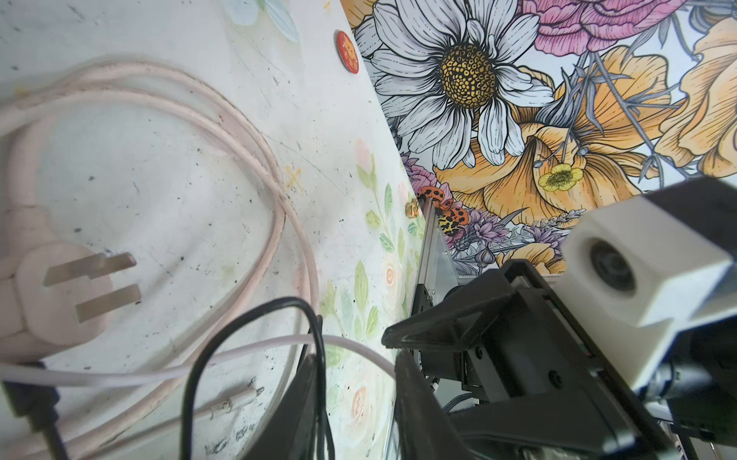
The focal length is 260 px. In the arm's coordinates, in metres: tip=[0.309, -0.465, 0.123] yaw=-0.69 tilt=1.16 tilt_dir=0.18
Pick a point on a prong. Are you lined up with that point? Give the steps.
Prong: at (103, 304)
Spot straight below the gripper: (202, 349)
Error right in the image ≈ -0.055 m
Error up in the image ≈ 0.022 m
Image right, in the arm's axes = (cos(yaw), sin(yaw)) = (cos(-0.69), sin(-0.69)) = (0.771, -0.637)
Image up, in the arm's axes = (-sin(yaw), cos(yaw)) = (0.637, 0.771)
Move = error right × image right + error up × image up = -0.055 × (0.771, -0.637) + 0.022 × (0.637, 0.771) = (-0.028, 0.052) m
New position = tip + move = (0.309, -0.465) + (-0.028, 0.052) = (0.281, -0.413) m
Length of the move = √((-0.028)² + 0.052²) = 0.059 m
Lined up (within 0.02 m)? 0.059 ≥ 0.02, so no
